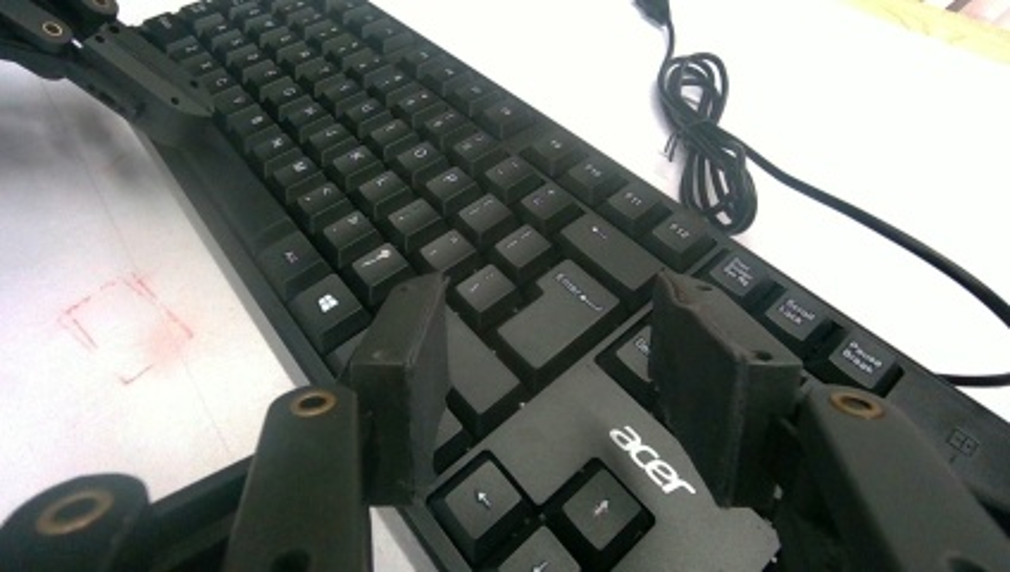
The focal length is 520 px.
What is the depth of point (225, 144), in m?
0.20
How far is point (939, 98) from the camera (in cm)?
25.3
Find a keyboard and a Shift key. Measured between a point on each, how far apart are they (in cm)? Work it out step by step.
Keyboard: at (377, 172), depth: about 18.6 cm
Shift key: at (558, 327), depth: about 14.2 cm
Difference across the image: about 8.0 cm
Depth difference = 18.6 - 14.2 = 4.4 cm
Straight-line distance = sqrt(difference across the image^2 + depth difference^2) = sqrt(8.0^2 + 4.4^2) = 9.1 cm
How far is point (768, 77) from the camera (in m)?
0.26
